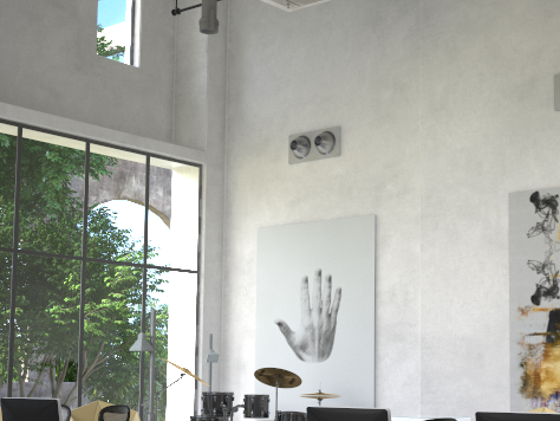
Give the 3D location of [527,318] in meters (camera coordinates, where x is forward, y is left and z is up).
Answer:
(12.71, -3.08, -1.35)

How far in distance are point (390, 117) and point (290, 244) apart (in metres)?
2.55

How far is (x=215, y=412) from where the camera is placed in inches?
551

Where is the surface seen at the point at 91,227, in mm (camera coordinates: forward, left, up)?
(35220, 6281, -601)

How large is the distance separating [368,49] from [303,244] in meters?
3.09

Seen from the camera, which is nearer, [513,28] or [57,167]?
[513,28]

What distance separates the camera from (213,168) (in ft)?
56.2

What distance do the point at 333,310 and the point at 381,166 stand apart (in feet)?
7.36

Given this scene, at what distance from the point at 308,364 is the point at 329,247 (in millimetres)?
1789

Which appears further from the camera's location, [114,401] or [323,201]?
[114,401]

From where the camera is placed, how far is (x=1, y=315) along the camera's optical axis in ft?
99.0

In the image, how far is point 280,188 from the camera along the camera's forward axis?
16450mm

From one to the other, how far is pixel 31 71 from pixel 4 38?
602mm

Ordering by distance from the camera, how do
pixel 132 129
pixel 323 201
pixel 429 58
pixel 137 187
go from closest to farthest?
pixel 429 58 < pixel 323 201 < pixel 132 129 < pixel 137 187

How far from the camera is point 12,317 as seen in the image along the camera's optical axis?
14.1 meters

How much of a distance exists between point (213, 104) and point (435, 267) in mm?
5345

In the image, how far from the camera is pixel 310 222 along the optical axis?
1590 centimetres

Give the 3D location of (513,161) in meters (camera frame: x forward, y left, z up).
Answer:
(13.17, -2.99, 0.63)

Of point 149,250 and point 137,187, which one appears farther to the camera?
point 137,187

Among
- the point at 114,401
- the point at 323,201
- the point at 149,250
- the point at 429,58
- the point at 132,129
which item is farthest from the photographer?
the point at 149,250

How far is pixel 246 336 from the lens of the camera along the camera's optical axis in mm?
16525

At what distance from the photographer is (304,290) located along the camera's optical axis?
15.8 metres

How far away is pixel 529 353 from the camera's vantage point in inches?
497
